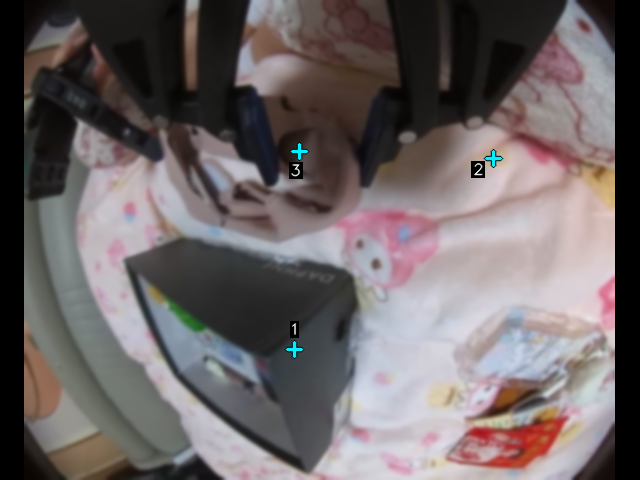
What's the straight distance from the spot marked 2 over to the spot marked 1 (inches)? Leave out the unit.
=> 5.9
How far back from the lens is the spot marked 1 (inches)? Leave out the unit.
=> 4.4
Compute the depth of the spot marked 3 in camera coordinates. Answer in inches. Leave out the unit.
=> 4.8
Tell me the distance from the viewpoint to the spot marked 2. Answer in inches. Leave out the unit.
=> 3.6
